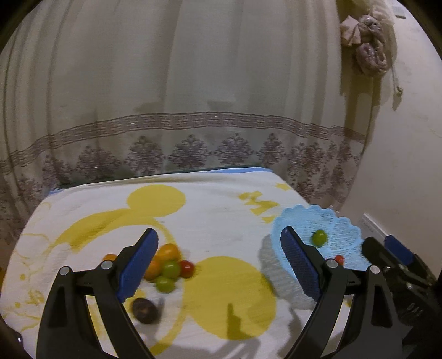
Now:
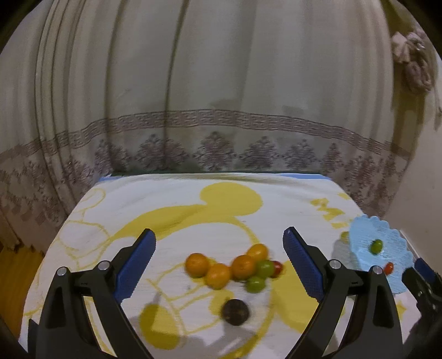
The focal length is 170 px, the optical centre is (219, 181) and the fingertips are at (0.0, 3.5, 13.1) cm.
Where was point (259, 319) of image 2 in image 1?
[171, 320]
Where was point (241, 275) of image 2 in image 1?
[147, 274]
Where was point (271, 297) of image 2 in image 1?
[183, 298]
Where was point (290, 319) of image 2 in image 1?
[203, 321]
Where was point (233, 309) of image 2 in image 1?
[138, 308]
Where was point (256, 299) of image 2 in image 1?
[168, 299]
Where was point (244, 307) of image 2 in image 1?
[150, 306]
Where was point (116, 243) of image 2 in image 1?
[56, 249]
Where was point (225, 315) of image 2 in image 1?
[134, 313]
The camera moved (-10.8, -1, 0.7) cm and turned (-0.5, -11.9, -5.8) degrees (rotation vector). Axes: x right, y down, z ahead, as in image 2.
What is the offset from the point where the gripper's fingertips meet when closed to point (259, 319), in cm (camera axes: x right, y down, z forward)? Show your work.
In image 1: (171, 320)
Lens distortion: too large to triangulate
Estimated depth ~ 18.0 cm
Right of the camera ~ 5.9 cm
Down from the camera ~ 19.8 cm
Offset = (right, down, depth) - fingertips = (5.9, 19.8, 18.0) - (0.0, 3.5, 13.1) = (5.9, 16.3, 4.9) cm
If I closed now, would that point be between the fingertips? no
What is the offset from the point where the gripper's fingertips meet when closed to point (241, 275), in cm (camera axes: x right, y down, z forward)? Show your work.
In image 1: (147, 274)
Lens distortion: too large to triangulate
Estimated depth ~ 22.3 cm
Right of the camera ~ 3.2 cm
Down from the camera ~ 13.9 cm
Offset = (right, down, depth) - fingertips = (3.2, 13.9, 22.3) - (0.0, 3.5, 13.1) = (3.2, 10.4, 9.2) cm
If I closed now, would that point be between the fingertips? no
